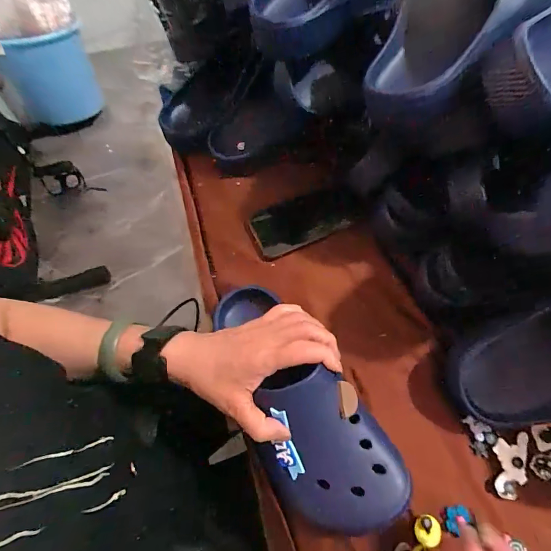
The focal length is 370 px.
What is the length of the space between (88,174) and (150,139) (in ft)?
0.921

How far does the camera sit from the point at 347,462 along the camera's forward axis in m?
0.315

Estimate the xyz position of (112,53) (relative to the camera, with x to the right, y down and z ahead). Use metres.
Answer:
(-0.678, -0.930, 1.626)

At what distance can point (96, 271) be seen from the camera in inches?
43.79

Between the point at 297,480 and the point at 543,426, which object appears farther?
the point at 543,426

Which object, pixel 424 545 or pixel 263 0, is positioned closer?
pixel 424 545

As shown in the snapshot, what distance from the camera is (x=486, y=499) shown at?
33.8 centimetres

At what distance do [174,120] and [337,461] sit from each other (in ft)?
1.631

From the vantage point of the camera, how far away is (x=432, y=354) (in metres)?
0.396

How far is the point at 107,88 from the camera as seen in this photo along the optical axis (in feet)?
5.322

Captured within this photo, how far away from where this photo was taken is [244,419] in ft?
1.052

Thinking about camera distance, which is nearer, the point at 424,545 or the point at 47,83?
the point at 424,545

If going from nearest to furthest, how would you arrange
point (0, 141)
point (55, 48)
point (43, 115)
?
point (0, 141) → point (55, 48) → point (43, 115)

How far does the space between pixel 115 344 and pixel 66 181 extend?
117.6 cm

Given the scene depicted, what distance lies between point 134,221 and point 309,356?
1.173 metres

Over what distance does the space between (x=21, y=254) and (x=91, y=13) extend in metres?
1.107

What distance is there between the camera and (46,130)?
4.913 feet

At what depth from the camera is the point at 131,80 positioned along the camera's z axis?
160.1cm

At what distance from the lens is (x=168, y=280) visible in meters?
1.214

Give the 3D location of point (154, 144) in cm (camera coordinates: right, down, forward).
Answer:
(-48.0, -52.5, 153.5)

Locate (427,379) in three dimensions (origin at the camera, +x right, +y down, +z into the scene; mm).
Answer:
(166, 113, 391)

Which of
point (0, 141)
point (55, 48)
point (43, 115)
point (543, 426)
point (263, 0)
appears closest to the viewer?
point (543, 426)

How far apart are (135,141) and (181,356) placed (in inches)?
56.82
